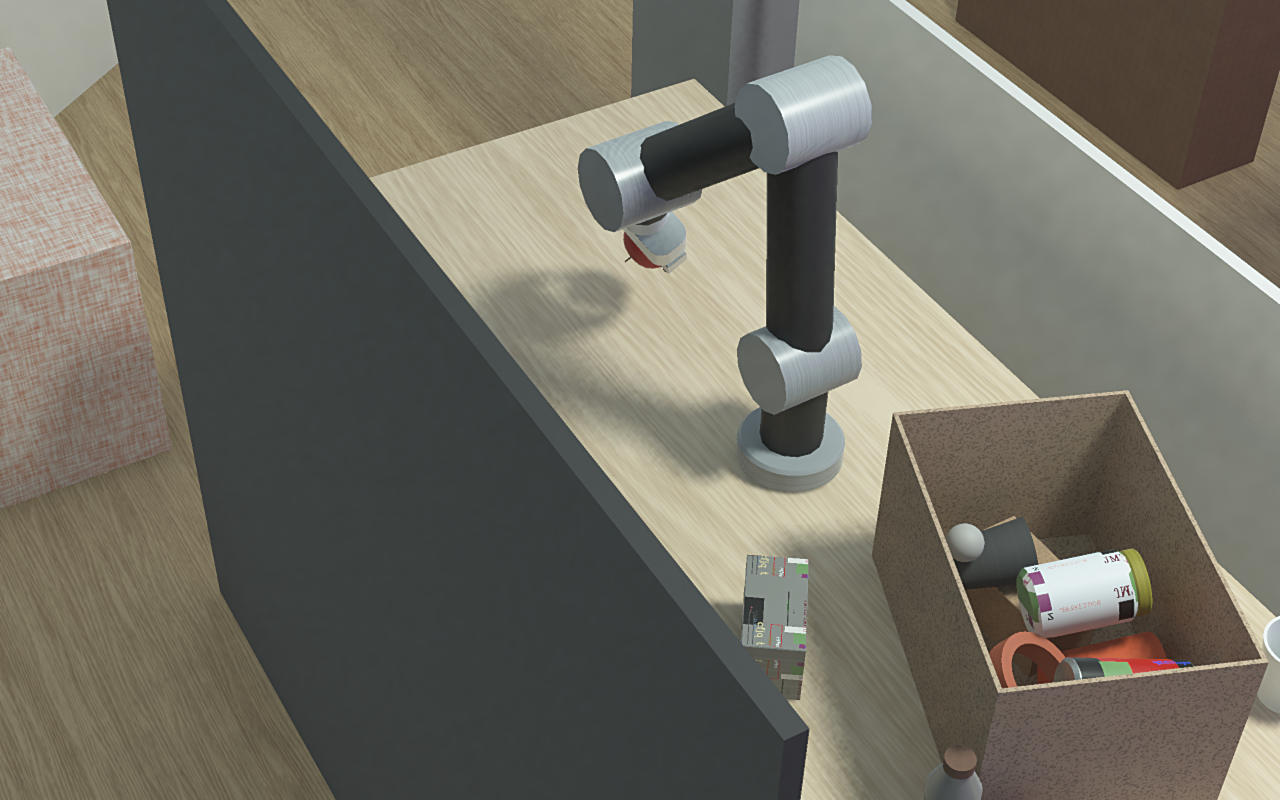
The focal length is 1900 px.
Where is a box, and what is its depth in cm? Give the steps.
Position in the image: (776, 619)
Edges: (741, 625), (806, 629)
Size in pixels = sqrt((806 - 741)^2 + (629 - 625)^2) = 65 px
Physical size ≈ 6.7 cm
Distance = focal length * physical size / size in pixels = 1900 * 6.7 / 65 = 195.8 cm
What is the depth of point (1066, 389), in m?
2.631
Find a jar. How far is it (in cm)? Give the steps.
Position in the image: (1084, 592)
Edges: (1020, 606), (1148, 579)
Size in pixels = sqrt((1148 - 1020)^2 + (606 - 579)^2) = 131 px
Physical size ≈ 12.8 cm
Distance = focal length * physical size / size in pixels = 1900 * 12.8 / 131 = 185.6 cm
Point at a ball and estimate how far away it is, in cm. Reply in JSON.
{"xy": [965, 542], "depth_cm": 194.9}
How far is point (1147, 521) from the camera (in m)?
2.005
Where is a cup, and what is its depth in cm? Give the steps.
Position in the image: (1000, 556)
Edges: (985, 529), (1005, 585)
Size in pixels = sqrt((1005 - 985)^2 + (585 - 529)^2) = 59 px
Physical size ≈ 6.2 cm
Distance = focal length * physical size / size in pixels = 1900 * 6.2 / 59 = 199.7 cm
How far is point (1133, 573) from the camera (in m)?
1.902
